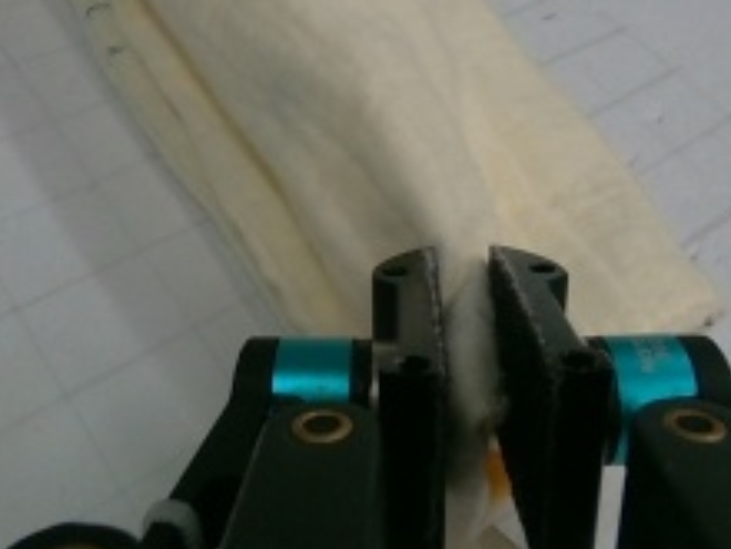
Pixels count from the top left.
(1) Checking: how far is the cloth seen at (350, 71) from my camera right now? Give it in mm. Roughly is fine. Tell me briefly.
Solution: Depth: 115 mm.
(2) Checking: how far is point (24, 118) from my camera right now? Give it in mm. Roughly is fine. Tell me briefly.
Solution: Depth: 152 mm.
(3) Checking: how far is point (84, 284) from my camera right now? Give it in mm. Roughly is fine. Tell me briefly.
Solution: Depth: 132 mm.
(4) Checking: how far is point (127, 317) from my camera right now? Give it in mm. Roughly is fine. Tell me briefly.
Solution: Depth: 130 mm.
